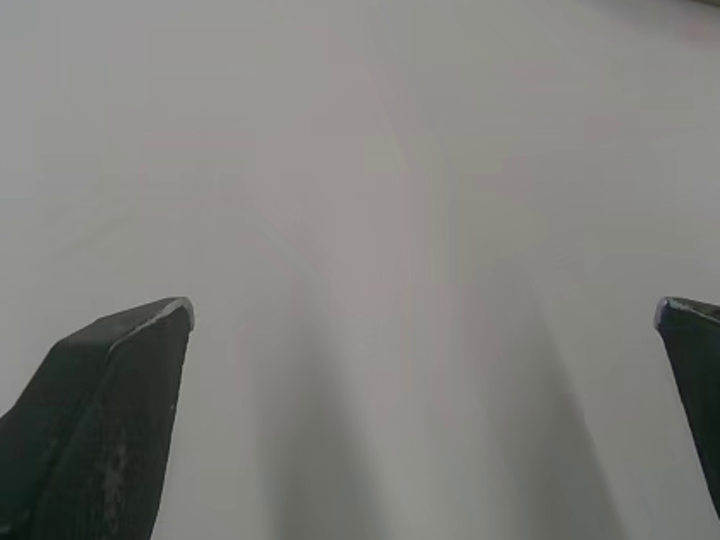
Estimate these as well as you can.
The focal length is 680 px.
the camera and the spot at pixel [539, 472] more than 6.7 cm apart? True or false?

True

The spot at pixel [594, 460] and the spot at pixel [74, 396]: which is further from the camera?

The spot at pixel [594, 460]

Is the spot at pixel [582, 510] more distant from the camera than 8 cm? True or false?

True

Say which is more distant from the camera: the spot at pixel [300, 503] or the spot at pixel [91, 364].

The spot at pixel [300, 503]

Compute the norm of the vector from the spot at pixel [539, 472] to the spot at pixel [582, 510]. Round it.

About 1 cm

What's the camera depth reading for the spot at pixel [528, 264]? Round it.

About 14 cm

